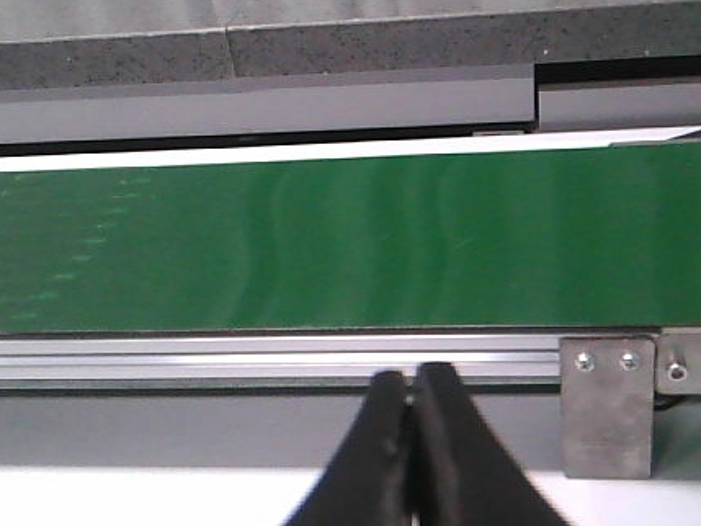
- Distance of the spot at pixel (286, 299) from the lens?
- 32.5 cm
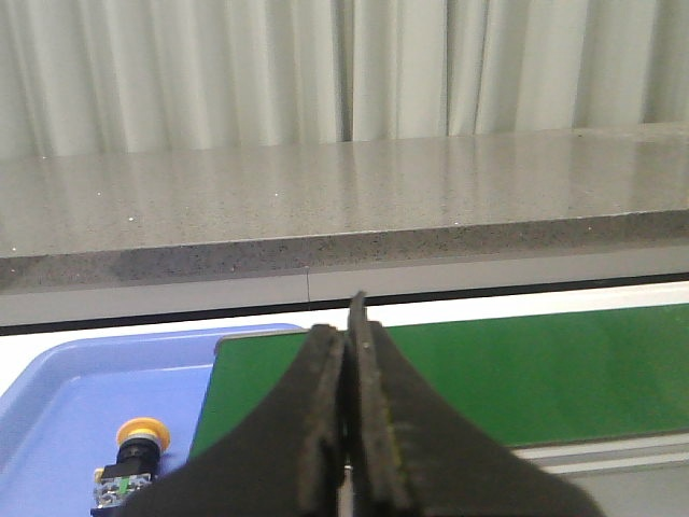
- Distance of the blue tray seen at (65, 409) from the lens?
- 47.1 cm
